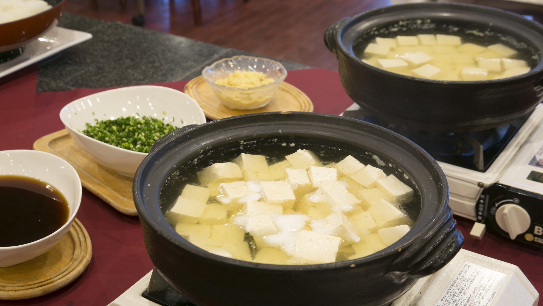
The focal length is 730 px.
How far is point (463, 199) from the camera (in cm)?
78.7
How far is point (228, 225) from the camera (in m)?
0.631
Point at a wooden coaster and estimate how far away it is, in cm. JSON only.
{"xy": [220, 110], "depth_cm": 96.8}
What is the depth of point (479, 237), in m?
0.778
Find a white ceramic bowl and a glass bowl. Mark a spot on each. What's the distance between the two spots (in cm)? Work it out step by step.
White ceramic bowl: at (125, 108), depth ≈ 91.4 cm
Glass bowl: at (244, 93), depth ≈ 94.4 cm
Offset in the image plane ≈ 14.8 cm
Depth offset = 94.4 - 91.4 = 3.0 cm
Straight-line distance = sqrt(offset in the image plane^2 + depth offset^2) = sqrt(14.8^2 + 3.0^2) = 15.1 cm
